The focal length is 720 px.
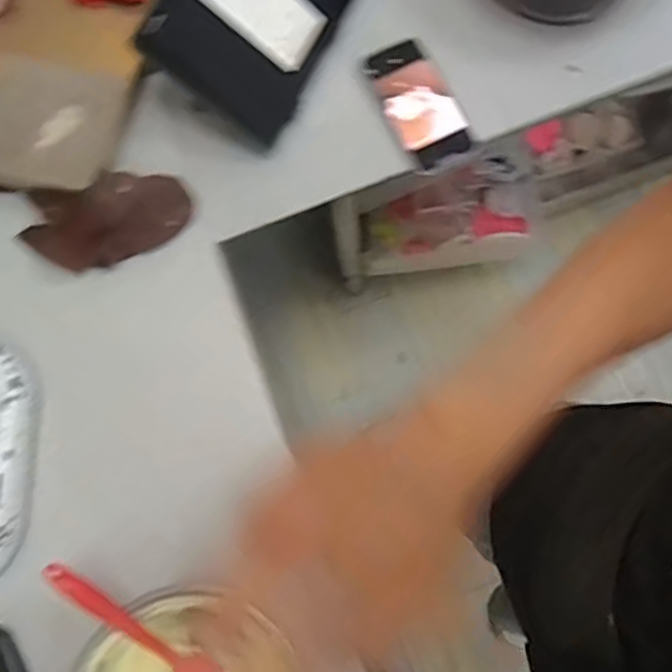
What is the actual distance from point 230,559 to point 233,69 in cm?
47.1

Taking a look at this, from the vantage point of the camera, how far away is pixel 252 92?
711 millimetres

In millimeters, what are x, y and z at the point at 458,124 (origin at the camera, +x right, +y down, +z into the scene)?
(131, -226, 737)

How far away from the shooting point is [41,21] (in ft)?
2.533

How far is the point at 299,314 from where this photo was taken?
57.35 inches

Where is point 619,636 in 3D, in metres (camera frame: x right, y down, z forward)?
(0.187, 0.193, 0.486)

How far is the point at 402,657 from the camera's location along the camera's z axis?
1.352 meters

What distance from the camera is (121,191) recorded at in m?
0.721

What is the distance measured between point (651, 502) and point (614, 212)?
1.042 m

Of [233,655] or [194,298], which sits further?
[194,298]

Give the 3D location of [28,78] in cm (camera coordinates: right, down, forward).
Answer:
(-33.4, -28.4, 77.4)

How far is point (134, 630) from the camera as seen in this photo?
0.622 m

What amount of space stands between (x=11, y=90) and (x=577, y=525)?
70.4 centimetres

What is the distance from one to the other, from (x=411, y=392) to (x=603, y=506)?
0.938m

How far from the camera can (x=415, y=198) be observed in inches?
47.67

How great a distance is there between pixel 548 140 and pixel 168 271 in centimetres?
87.6

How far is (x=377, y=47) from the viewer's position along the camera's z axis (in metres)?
0.759

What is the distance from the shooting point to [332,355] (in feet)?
4.829

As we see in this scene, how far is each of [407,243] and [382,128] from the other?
1.735 ft

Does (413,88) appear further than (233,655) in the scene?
Yes
